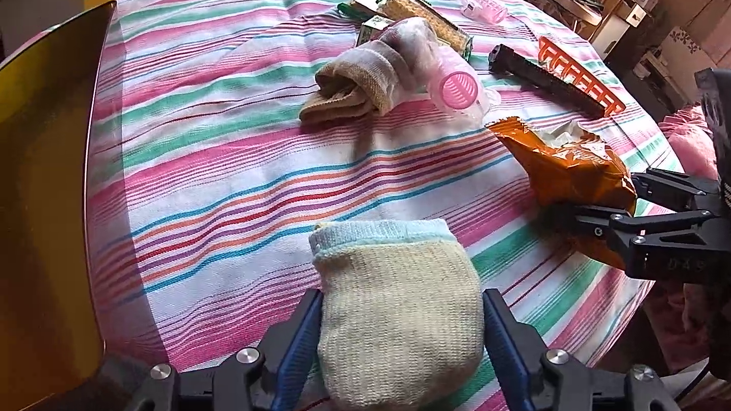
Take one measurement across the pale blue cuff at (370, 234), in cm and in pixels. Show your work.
Actual span ~ 5.4 cm
Opposite edges: (309, 243), (446, 225)
Span in the image = sqrt((446 - 309)**2 + (243 - 225)**2) = 138 px
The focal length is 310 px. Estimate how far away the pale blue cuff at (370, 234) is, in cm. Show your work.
Depth = focal length * actual span / span in the image = 310 * 5.4 / 138 = 12.1 cm
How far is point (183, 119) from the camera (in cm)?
15.2
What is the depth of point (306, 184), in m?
0.154
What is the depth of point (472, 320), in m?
0.101
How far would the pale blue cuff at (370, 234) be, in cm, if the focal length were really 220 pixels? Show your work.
Depth = focal length * actual span / span in the image = 220 * 5.4 / 138 = 8.6 cm
